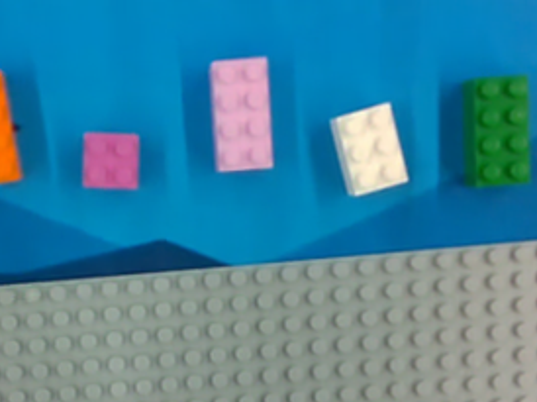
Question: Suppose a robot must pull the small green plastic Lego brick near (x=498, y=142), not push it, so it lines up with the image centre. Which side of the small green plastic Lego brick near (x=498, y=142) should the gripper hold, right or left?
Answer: left

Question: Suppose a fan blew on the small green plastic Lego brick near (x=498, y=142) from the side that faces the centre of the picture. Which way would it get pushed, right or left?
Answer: right

